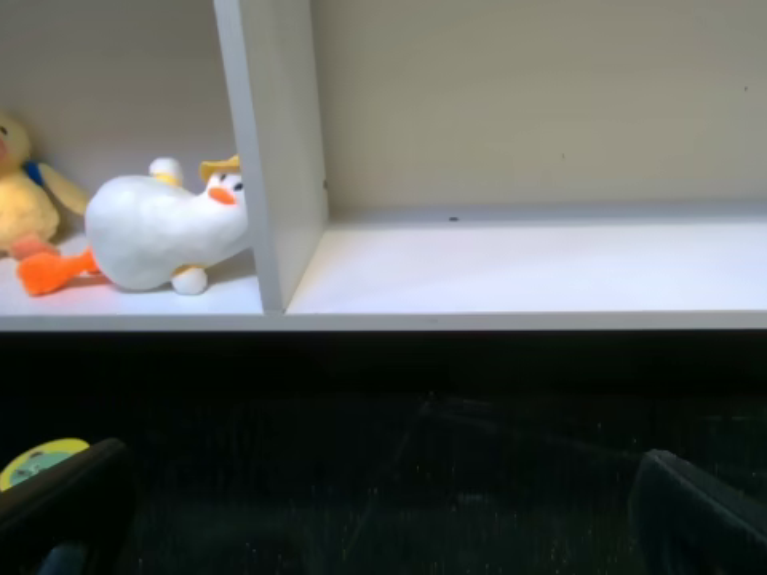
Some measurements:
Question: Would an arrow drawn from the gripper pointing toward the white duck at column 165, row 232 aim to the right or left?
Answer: left

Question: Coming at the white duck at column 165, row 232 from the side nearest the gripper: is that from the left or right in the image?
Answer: right

